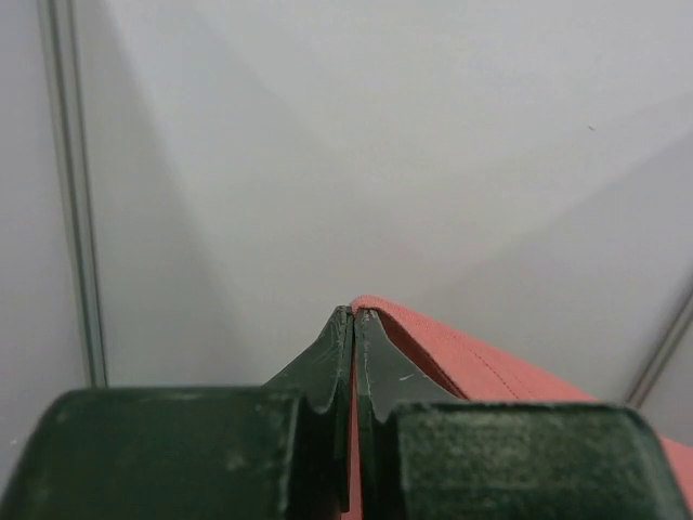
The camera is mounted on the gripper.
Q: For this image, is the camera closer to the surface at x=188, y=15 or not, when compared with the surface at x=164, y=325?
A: yes
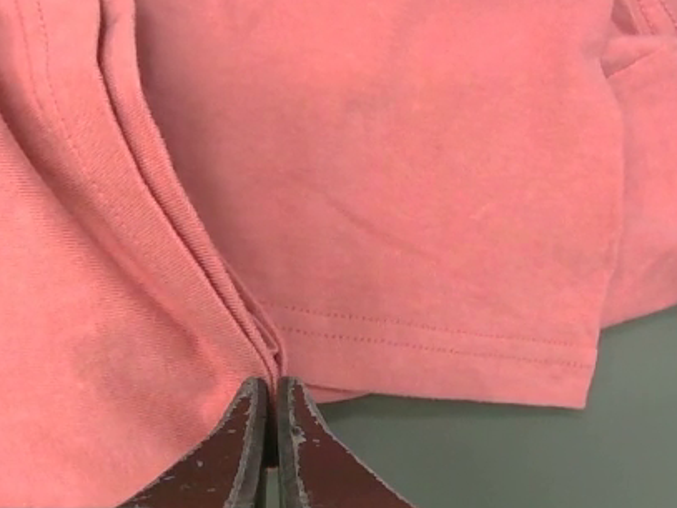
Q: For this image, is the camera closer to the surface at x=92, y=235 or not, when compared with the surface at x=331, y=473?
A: no
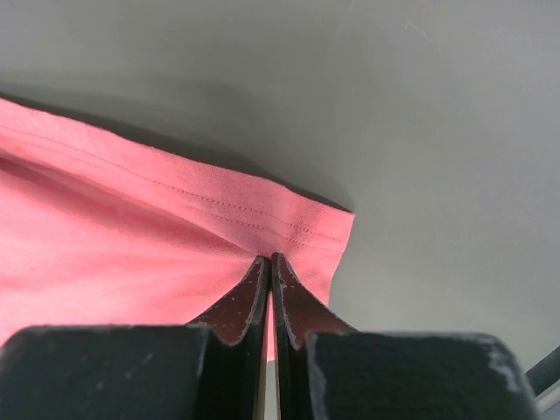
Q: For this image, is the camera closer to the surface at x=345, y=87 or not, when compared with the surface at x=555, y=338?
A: yes
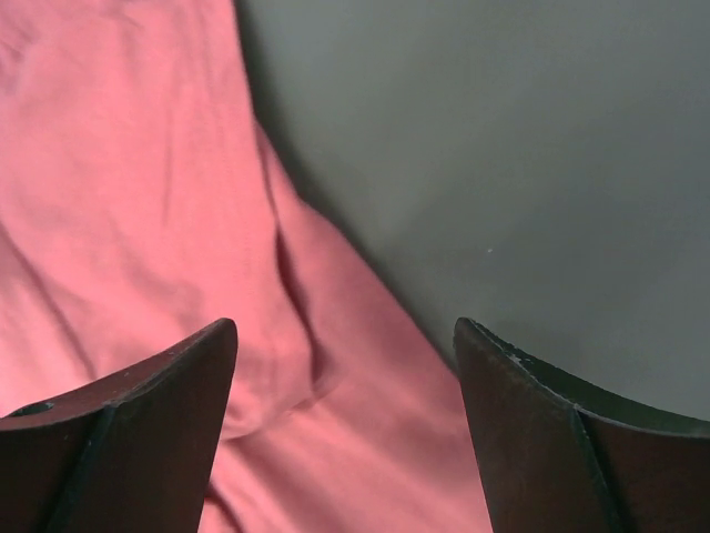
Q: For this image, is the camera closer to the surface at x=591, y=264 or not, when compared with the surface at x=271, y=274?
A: yes
